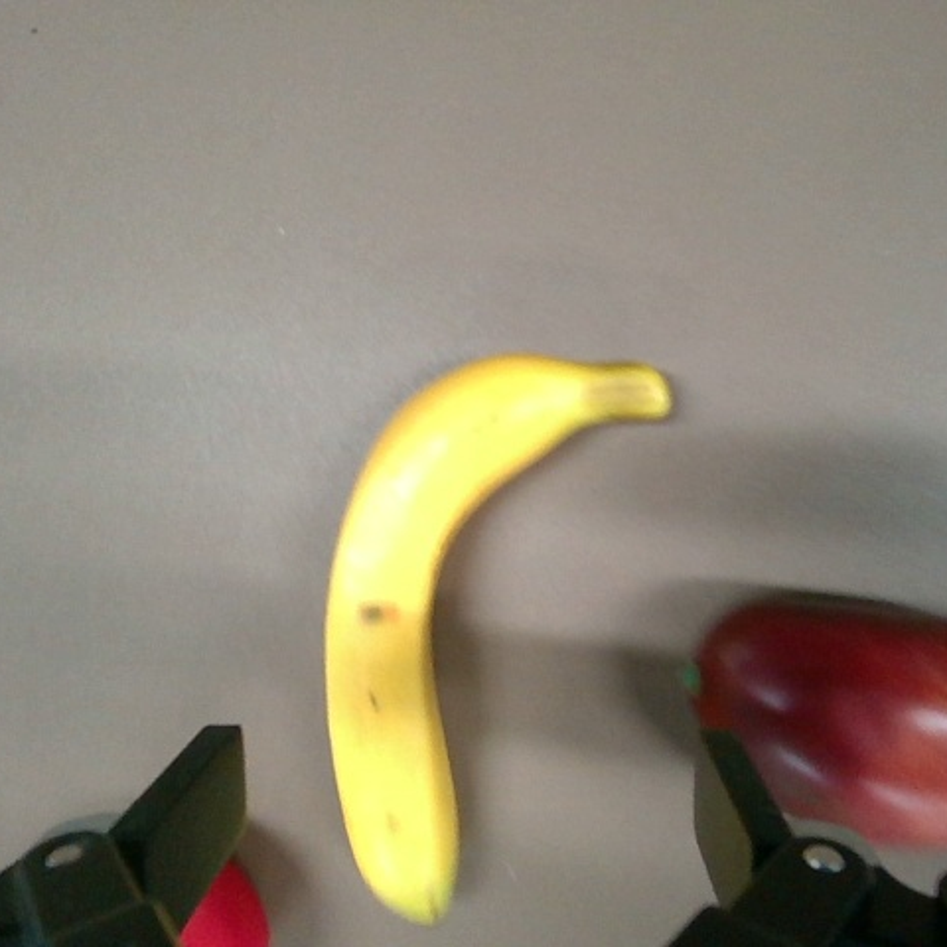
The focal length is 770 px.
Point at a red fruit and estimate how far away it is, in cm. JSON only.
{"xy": [898, 725], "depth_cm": 19.3}
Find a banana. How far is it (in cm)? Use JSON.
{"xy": [486, 419], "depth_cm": 23.1}
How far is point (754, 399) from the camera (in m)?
0.246
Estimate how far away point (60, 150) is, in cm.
27.5
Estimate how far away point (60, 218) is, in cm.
27.6
